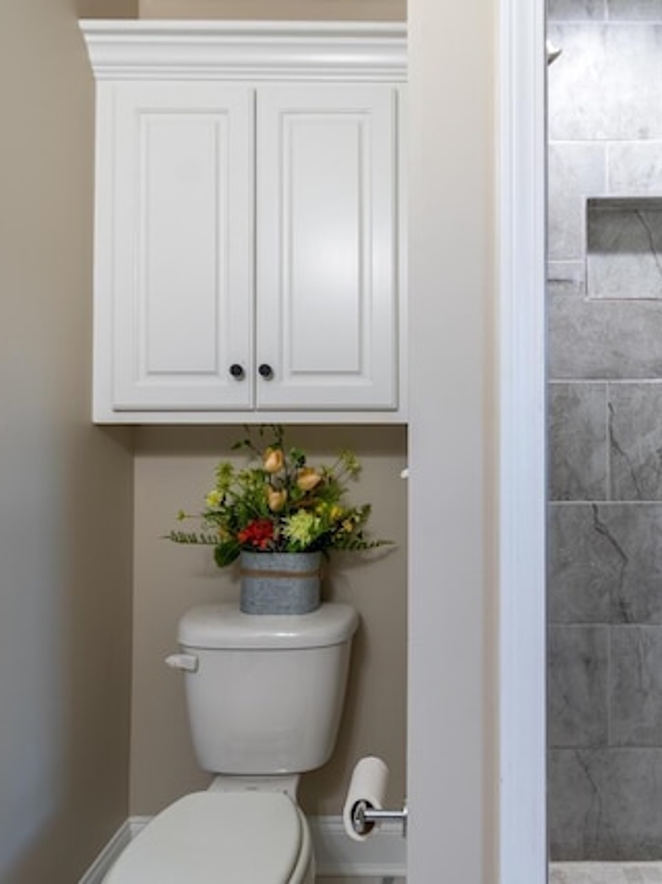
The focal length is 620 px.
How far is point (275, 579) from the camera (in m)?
1.57
